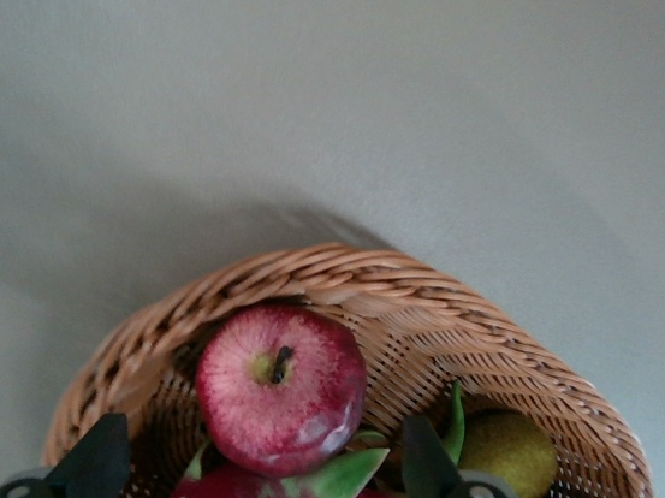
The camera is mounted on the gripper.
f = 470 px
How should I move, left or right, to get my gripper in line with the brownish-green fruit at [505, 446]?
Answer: right
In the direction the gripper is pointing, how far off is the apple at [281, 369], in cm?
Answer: 2.1
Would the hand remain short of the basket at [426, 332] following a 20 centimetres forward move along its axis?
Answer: No
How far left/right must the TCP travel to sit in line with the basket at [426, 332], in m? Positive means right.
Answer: +0.082
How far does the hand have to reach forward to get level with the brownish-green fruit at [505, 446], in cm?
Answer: 9.7
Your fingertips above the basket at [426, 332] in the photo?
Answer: No
